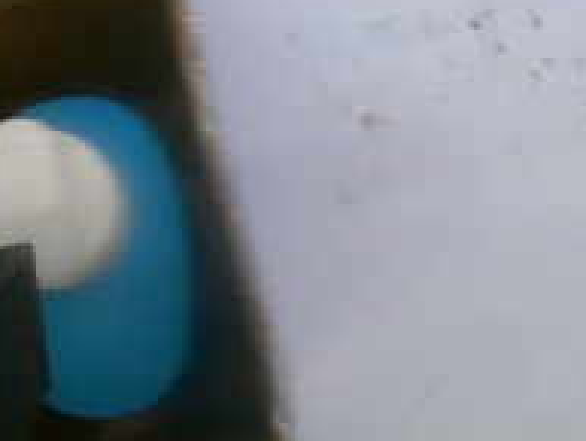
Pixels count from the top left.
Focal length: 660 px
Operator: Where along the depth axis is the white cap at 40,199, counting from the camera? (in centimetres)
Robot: About 14 centimetres.
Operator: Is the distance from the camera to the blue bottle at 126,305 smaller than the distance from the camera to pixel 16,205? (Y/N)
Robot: N.
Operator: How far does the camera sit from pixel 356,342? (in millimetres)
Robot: About 329 millimetres.
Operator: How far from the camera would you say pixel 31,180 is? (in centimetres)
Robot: About 14 centimetres.
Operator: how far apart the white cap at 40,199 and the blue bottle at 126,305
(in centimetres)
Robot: About 4 centimetres.
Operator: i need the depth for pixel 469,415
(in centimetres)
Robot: About 33 centimetres.
